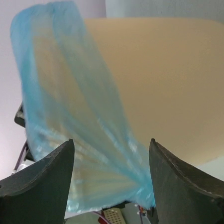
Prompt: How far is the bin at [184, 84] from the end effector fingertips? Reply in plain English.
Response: Distance is 106 mm.

